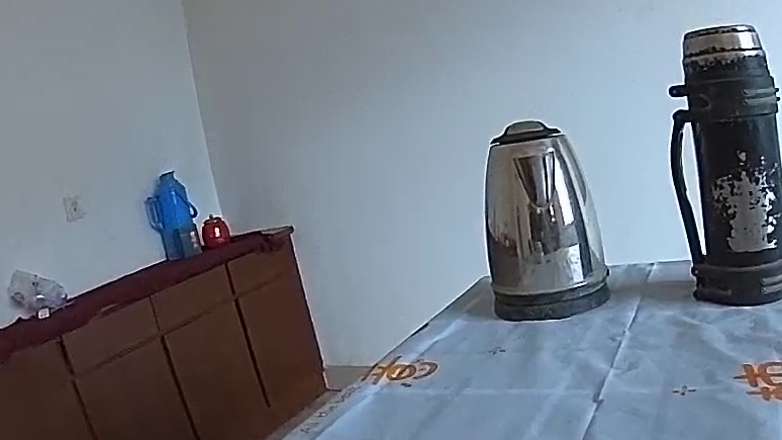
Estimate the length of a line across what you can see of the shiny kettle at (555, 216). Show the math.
True size: about 14.5 cm
Edge pixels: (486, 227), (594, 211)
Apparent size = sqrt((594 - 486)^2 + (227 - 211)^2) = 109 px
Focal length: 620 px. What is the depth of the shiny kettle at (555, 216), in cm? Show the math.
Distance = focal length * true size / apparent size = 620 * 14.5 / 109 = 82.5 cm
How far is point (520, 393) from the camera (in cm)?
59.9
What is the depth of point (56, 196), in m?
2.029
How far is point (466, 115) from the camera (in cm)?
218.5
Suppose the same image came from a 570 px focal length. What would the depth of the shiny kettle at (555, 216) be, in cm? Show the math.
Distance = focal length * true size / apparent size = 570 * 14.5 / 109 = 75.8 cm
